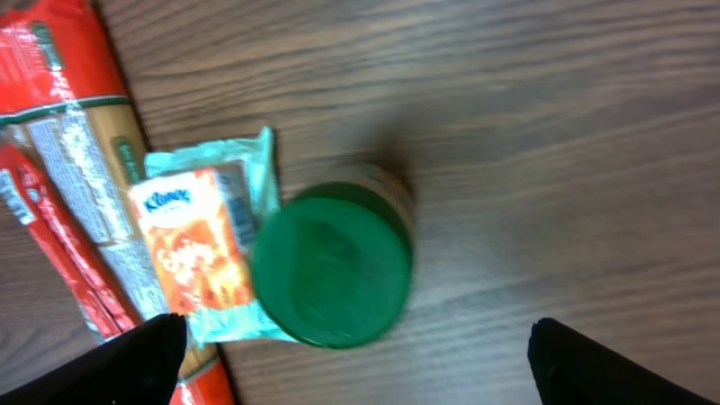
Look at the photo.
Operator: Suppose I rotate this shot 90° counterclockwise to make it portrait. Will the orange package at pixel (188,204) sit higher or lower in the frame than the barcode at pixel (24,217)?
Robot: higher
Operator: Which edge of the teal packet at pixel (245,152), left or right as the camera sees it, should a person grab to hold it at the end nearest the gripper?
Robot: right
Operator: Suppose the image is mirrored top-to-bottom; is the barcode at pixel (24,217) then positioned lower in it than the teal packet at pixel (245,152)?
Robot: no
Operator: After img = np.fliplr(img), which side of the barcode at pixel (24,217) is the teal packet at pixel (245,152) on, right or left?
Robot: left
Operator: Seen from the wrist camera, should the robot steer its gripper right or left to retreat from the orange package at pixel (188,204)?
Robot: right
